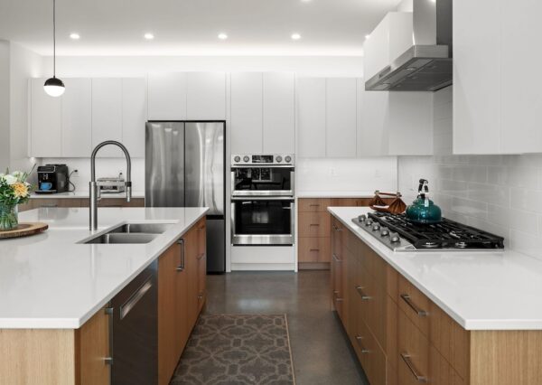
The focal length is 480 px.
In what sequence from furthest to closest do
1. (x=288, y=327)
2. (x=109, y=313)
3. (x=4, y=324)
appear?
(x=288, y=327)
(x=109, y=313)
(x=4, y=324)

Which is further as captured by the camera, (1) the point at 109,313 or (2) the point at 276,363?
(2) the point at 276,363

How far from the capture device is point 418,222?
2756mm

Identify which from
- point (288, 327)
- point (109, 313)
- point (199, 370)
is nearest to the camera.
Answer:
point (109, 313)

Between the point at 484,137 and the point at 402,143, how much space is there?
5.38ft

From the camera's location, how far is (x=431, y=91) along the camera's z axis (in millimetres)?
3434

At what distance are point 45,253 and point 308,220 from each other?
3882mm

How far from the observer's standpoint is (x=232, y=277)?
5.45 meters

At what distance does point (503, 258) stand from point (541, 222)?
22 centimetres

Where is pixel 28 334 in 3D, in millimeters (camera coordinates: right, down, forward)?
(-665, 390, 1304)

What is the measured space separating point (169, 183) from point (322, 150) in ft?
6.44

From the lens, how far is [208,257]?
5598 mm

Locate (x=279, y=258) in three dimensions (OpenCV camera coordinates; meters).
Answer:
(0.10, 0.79, 5.73)

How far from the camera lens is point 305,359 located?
125 inches

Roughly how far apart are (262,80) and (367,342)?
12.6 ft

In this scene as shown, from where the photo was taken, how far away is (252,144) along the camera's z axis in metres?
5.78

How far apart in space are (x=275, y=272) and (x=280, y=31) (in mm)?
2798

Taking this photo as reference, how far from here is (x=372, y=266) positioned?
2.50 m

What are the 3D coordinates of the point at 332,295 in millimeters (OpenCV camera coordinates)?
(538, 891, 4133)

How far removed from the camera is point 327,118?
6.03m

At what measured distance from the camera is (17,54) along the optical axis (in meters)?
5.88

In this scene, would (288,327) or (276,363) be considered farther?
(288,327)

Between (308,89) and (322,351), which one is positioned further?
(308,89)
